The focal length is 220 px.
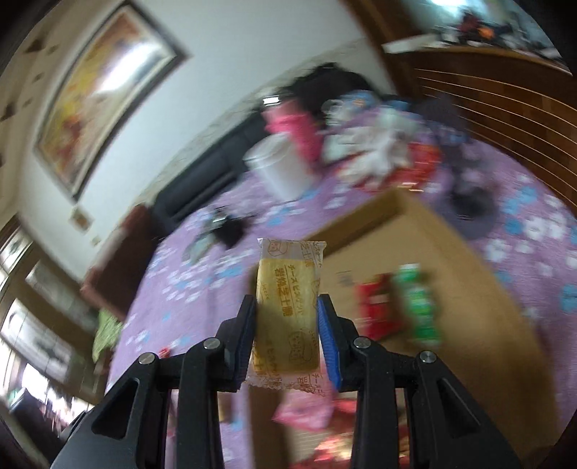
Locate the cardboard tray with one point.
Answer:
(451, 267)

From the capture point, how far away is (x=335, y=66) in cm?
111.8

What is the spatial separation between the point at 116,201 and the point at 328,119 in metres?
2.037

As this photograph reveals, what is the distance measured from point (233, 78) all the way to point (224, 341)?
67.02 inches

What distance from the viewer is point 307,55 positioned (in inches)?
45.19

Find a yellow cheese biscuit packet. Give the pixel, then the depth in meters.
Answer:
(289,310), 0.117 meters

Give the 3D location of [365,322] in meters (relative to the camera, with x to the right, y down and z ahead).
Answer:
(0.069, 0.071, 0.178)

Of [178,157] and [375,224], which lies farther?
[178,157]

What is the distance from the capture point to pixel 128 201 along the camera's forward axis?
5.629 feet

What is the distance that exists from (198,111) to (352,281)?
5.529 ft

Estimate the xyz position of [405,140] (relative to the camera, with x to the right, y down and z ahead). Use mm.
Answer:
(181, -156, 278)

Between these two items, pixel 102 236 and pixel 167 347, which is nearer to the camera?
pixel 167 347

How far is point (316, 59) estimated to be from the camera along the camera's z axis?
1165 mm

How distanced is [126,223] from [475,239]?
1.987 metres

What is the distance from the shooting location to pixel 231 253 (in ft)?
1.325

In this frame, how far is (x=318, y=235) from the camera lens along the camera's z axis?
9.66 inches

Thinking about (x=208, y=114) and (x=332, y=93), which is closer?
(x=332, y=93)

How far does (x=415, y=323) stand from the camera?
0.144 m

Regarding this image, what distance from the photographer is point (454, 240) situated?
14.5 cm

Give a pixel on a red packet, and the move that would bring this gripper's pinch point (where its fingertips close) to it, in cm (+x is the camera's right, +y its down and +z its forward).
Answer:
[374, 307], offset (7.1, 1.7, 3.7)
